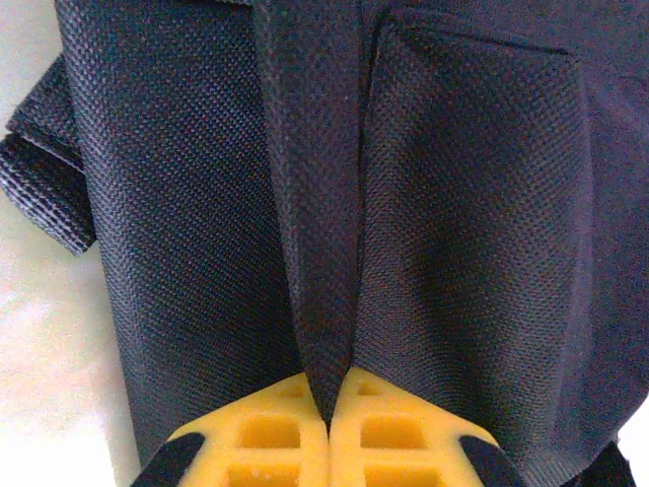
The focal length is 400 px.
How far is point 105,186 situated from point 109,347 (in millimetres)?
52

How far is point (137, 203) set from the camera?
80 mm

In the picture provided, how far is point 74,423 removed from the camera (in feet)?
0.340

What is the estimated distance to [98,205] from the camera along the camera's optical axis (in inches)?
3.16

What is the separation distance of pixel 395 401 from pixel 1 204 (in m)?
0.092

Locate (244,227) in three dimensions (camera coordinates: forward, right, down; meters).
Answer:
(0.089, -0.018, -0.003)

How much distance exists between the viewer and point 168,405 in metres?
0.094

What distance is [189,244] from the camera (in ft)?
0.280

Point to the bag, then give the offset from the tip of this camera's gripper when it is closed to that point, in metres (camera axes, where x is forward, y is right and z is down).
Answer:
(477, 203), offset (-0.005, 0.033, -0.039)

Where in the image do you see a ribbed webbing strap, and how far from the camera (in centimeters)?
(46,193), 8.5 centimeters

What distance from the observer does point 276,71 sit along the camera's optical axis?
0.198 feet

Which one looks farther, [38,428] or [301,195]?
[38,428]

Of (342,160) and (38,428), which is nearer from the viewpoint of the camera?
(342,160)

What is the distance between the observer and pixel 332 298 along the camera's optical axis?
2.98 inches

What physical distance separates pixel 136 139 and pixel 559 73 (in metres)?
0.086

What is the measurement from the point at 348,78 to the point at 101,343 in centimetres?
9.2

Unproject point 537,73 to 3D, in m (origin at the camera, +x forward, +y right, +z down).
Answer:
(0.081, 0.044, -0.035)

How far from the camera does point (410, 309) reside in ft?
0.351
